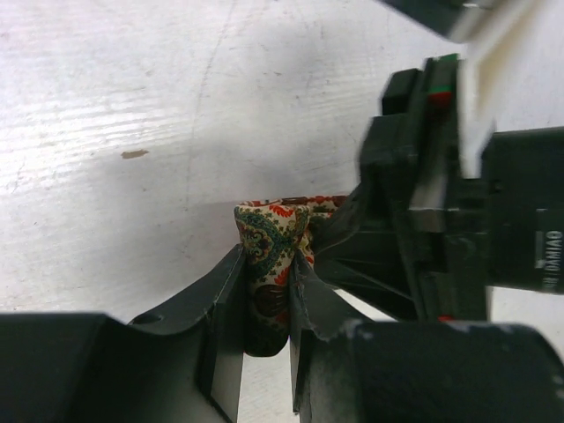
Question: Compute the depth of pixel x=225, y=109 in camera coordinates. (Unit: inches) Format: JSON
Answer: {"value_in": 7.4}

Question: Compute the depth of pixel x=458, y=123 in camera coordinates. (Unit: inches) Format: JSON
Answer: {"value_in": 3.6}

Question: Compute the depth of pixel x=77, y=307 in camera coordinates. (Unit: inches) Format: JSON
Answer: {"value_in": 6.8}

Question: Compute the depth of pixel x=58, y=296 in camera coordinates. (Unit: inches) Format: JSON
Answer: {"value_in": 6.6}

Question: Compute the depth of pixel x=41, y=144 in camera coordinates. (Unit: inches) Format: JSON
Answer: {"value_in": 6.2}

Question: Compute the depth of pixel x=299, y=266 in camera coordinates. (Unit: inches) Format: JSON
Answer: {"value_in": 4.8}

